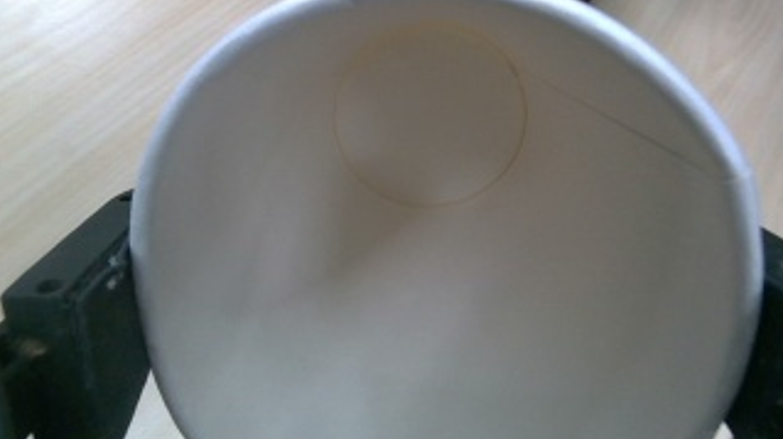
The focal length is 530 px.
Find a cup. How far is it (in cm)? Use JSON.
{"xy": [433, 234], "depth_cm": 13.3}
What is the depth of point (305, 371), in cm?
9.7
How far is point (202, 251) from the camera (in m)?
0.087
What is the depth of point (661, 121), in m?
0.068
